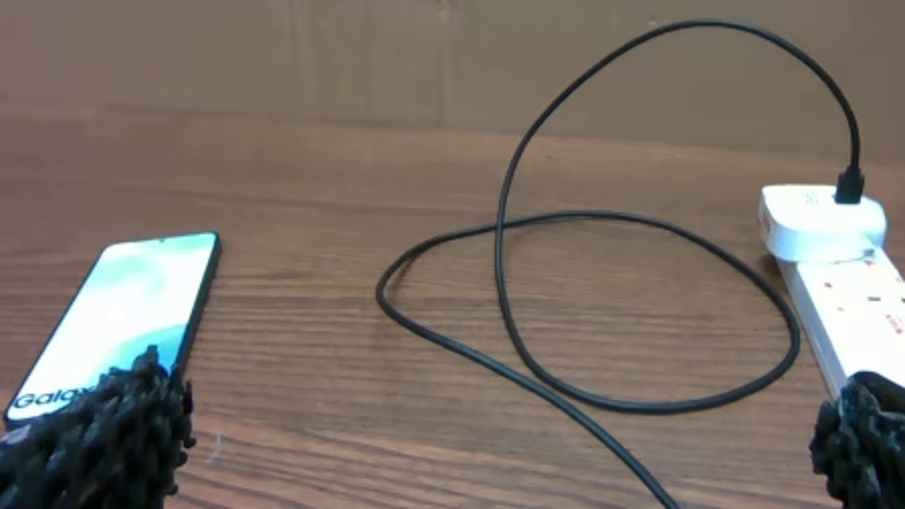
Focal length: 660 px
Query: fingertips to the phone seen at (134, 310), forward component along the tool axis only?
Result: Approximately 9.3 in
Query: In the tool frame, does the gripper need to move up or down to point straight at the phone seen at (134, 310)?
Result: Down
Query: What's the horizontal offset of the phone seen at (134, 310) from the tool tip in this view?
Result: 9.0 in to the left
